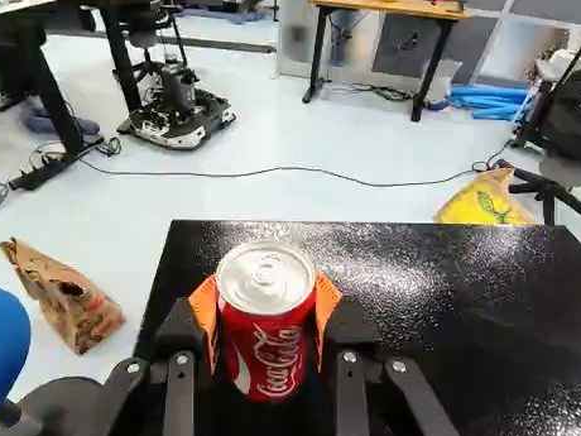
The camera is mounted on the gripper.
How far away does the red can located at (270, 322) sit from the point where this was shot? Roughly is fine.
16 centimeters

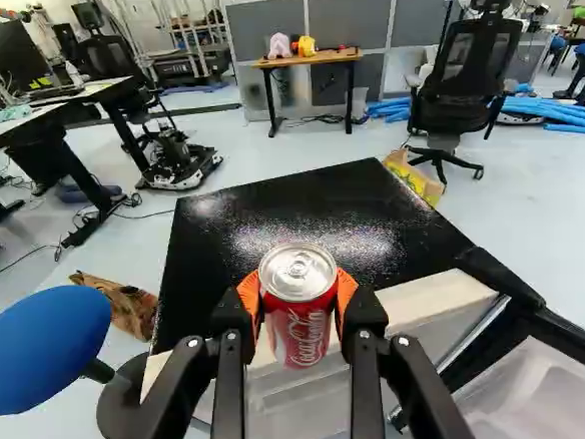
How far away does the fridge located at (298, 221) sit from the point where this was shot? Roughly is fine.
43 centimeters

